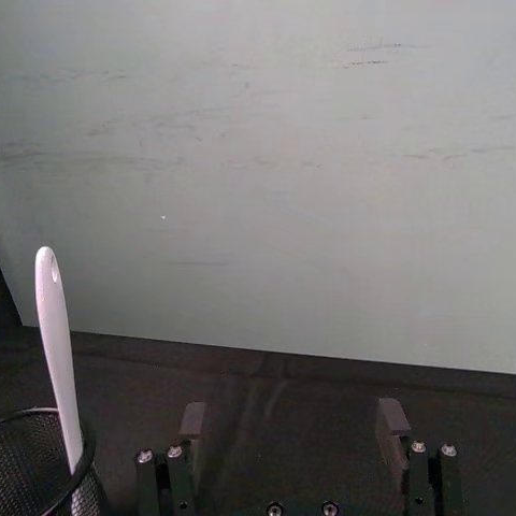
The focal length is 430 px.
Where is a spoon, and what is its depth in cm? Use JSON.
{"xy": [59, 355], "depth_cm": 18.5}
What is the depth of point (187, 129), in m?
0.688
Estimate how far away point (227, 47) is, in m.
0.618
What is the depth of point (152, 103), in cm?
68.3
